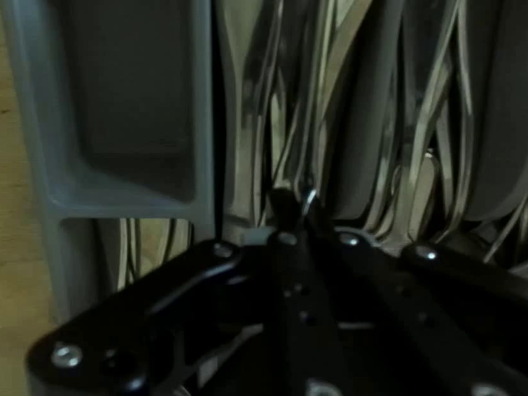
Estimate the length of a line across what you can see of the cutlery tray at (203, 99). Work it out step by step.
Actual size: about 7.5 cm
Opposite edges: (23, 130), (213, 95)
Size in the image = sqrt((213 - 23)^2 + (130 - 95)^2) = 193 px
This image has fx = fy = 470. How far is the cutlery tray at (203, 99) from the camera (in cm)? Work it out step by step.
Distance from the camera = focal length * actual size / size in the image = 470 * 7.5 / 193 = 18.3 cm
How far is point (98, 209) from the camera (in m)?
0.194
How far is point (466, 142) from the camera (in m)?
0.201
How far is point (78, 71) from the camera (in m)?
0.207
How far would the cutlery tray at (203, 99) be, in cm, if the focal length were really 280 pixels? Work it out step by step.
Distance from the camera = focal length * actual size / size in the image = 280 * 7.5 / 193 = 10.9 cm
